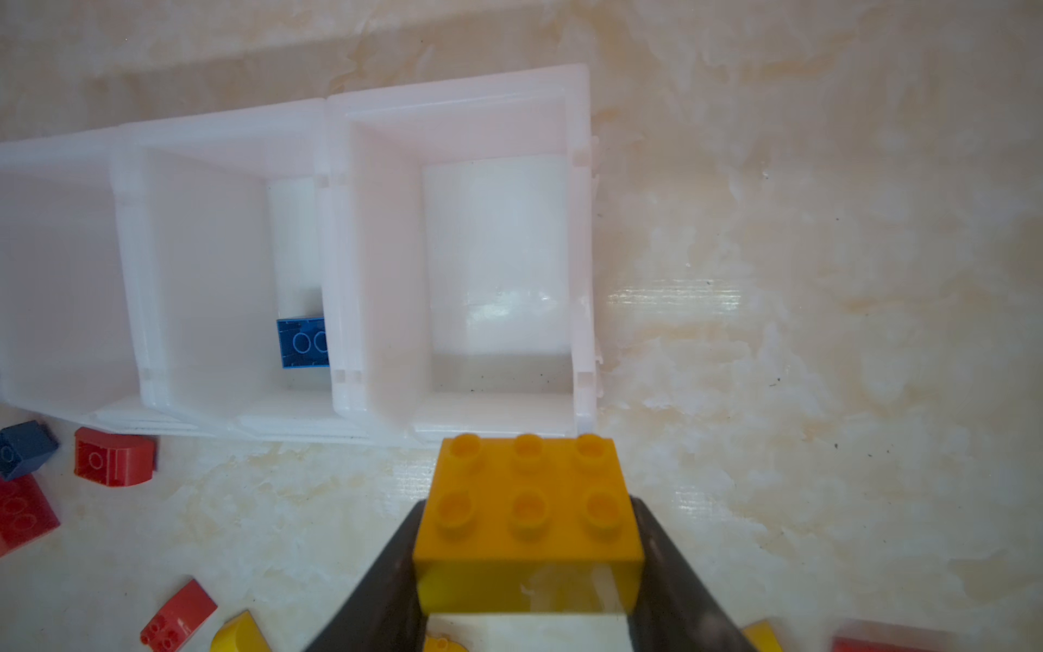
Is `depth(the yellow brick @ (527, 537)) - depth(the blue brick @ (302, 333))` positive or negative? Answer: Negative.
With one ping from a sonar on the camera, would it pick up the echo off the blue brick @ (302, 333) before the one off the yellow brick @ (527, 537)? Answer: No.
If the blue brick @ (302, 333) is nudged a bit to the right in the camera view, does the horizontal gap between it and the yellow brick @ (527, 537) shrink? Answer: Yes.
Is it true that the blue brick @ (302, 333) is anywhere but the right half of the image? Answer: Yes.
